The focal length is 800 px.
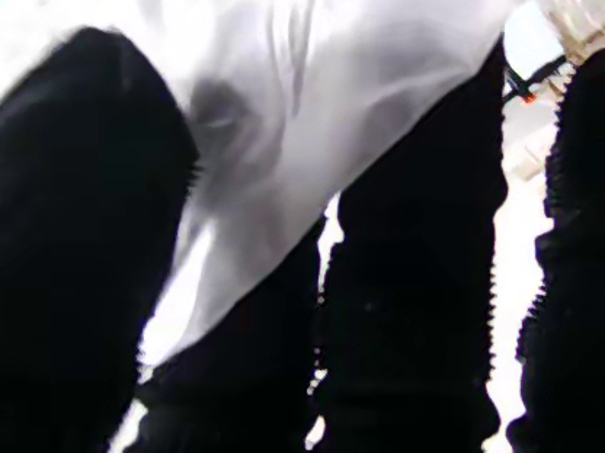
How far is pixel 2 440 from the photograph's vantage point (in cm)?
6.1

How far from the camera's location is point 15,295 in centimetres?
6.6

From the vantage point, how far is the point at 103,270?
0.070m

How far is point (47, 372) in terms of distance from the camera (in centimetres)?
6.4

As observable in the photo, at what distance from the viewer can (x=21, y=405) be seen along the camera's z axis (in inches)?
2.47

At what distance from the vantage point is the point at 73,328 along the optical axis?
6.7 cm

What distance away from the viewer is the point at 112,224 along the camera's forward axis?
0.072 meters

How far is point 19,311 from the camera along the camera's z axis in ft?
0.214
